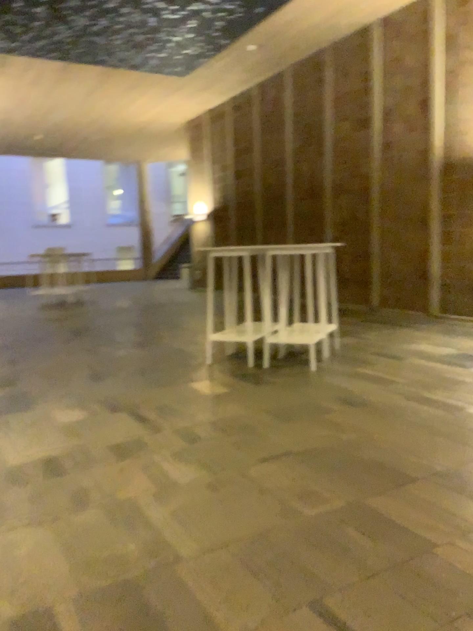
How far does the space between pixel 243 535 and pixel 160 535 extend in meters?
0.34

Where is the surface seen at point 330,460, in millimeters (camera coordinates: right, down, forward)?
(514, 826, 2875)

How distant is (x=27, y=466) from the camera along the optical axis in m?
2.93

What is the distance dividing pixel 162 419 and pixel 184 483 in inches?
40.4

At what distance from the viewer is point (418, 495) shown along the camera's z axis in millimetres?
2453

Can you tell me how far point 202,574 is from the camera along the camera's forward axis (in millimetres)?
1903

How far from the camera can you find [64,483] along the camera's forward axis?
2.70 m

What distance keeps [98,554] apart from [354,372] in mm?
3206

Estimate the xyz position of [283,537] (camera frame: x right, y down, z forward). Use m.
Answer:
(0.19, 0.92, 2.13)

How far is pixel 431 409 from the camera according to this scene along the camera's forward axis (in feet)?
12.1

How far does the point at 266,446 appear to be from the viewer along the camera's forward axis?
10.2 feet

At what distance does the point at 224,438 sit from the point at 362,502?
1.07m

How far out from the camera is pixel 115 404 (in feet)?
13.1

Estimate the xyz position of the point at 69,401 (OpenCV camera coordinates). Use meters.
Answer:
(-1.28, 0.71, 4.06)

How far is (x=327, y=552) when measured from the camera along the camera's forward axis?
202 centimetres

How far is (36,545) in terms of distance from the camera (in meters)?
2.13
